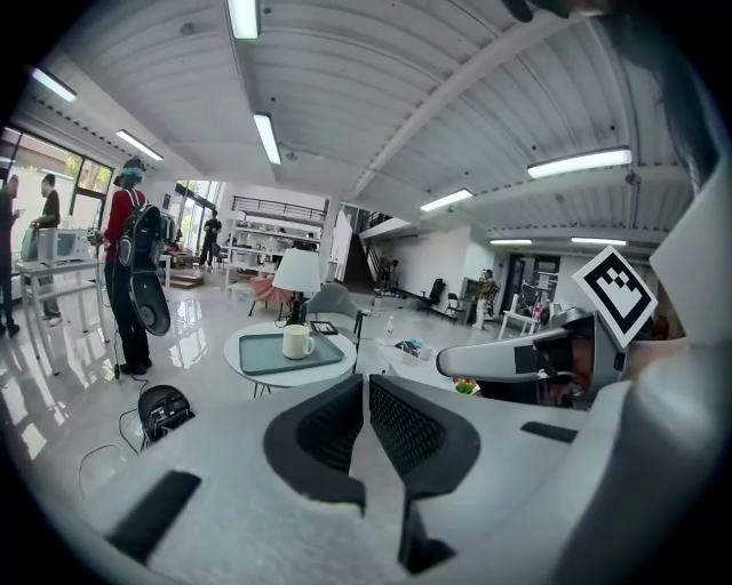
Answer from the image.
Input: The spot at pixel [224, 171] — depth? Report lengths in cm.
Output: 286 centimetres
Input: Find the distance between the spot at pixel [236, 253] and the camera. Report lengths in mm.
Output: 3056 millimetres
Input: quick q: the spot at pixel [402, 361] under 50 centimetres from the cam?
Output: nope
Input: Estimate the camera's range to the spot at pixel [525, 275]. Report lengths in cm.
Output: 471 centimetres
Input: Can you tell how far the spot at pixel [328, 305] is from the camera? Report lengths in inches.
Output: 62 inches
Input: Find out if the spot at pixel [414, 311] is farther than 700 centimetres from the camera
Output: nope
